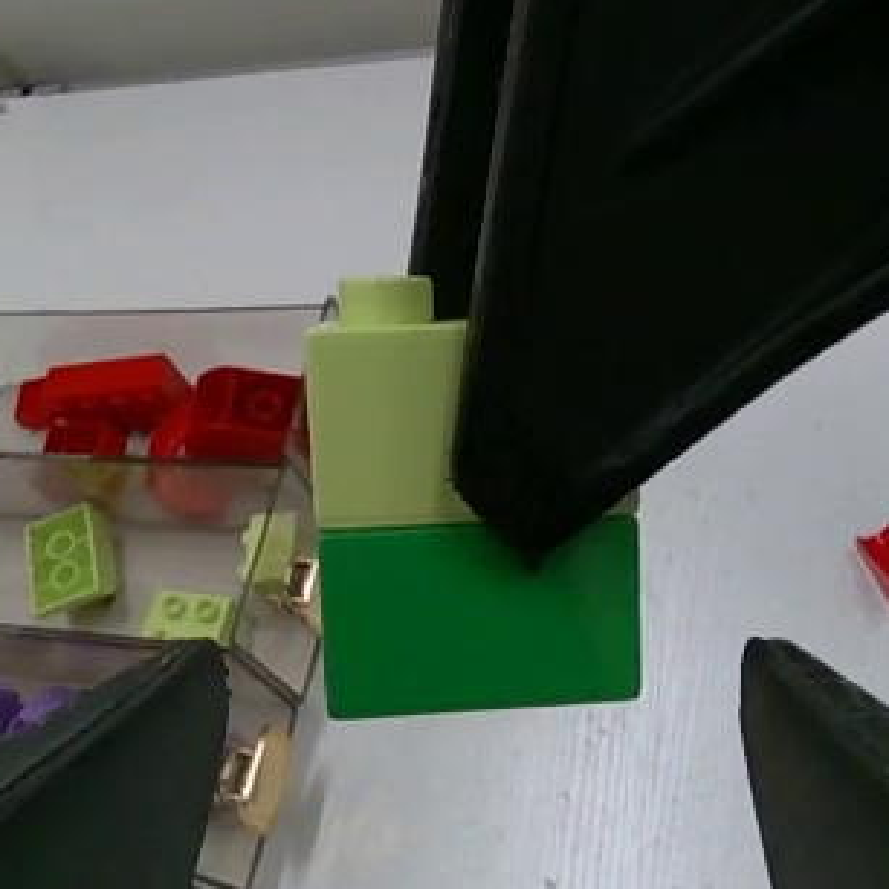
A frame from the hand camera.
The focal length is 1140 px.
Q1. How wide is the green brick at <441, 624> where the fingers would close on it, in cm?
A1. About 1.9 cm.

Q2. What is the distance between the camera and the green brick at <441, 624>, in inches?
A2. About 4.4 in.

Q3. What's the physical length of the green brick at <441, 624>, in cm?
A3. About 3.1 cm.

